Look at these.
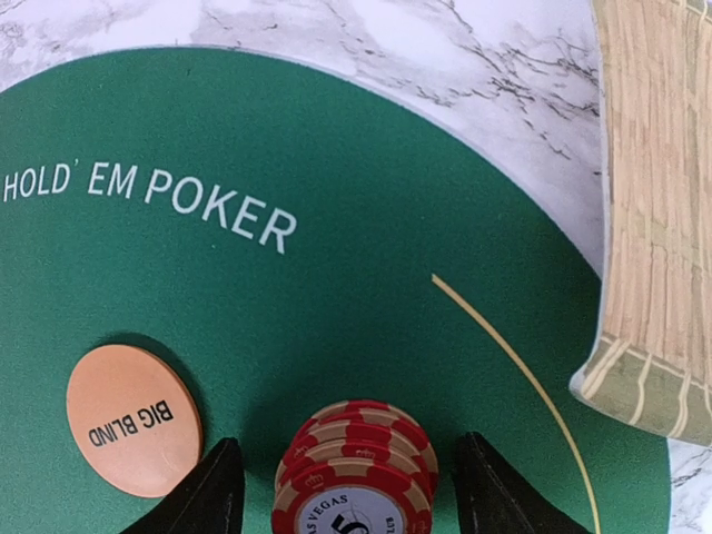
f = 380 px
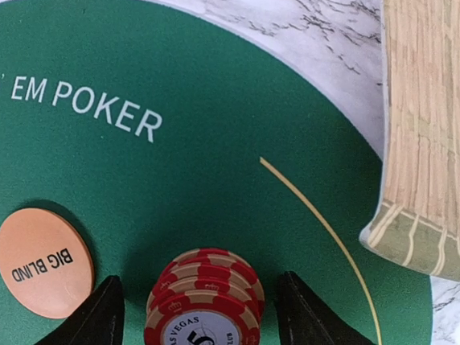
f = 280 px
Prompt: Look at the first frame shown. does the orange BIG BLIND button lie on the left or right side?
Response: left

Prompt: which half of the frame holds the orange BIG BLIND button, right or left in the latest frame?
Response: left

